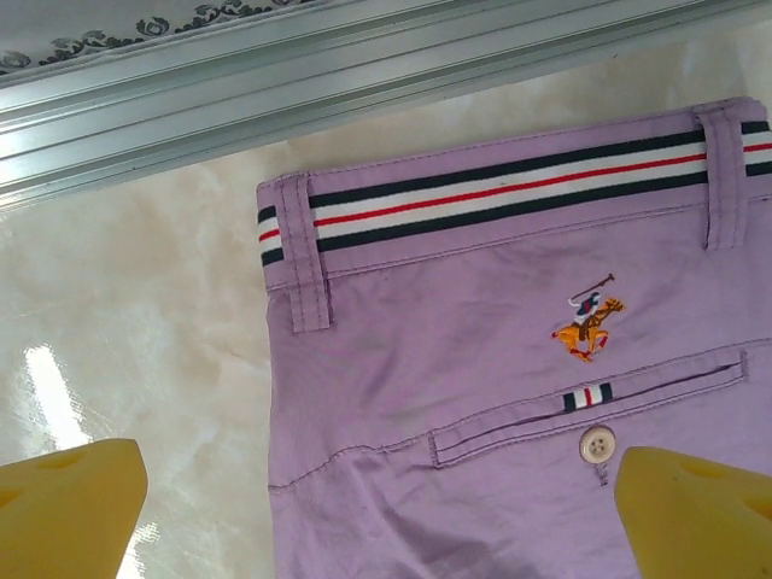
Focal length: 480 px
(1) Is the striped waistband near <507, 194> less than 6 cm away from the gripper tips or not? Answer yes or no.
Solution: no
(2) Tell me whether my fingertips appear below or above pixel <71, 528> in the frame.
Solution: above
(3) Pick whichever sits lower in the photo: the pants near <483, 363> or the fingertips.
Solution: the fingertips
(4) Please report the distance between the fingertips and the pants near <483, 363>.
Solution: ~11 cm
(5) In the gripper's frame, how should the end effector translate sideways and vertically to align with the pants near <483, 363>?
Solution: right: 4 cm, down: 4 cm
